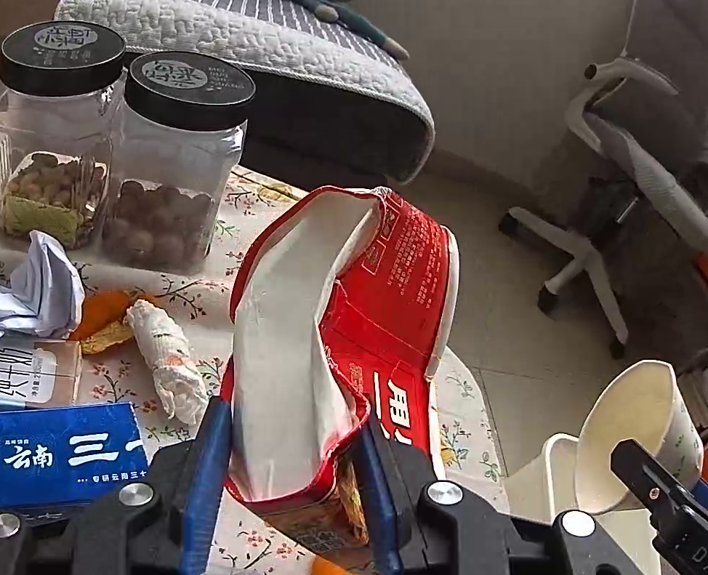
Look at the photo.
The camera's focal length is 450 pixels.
Identify whichever of the spot at (x=285, y=65) and the spot at (x=315, y=301) lies farther from the camera.
=> the spot at (x=285, y=65)
Give a pixel on a wadded tissue, and its distance along the optical axis in meters. Answer "absent" if you can't see it.
=> (x=169, y=358), 0.261 metres
Where in the image do you see a squashed red noodle bowl, and how far from the camera (in meters)? Answer "absent" if you can't see it.
=> (x=344, y=343), 0.134 metres
Camera-to-spot at (x=64, y=493) range in meters?
=> ~0.172 metres
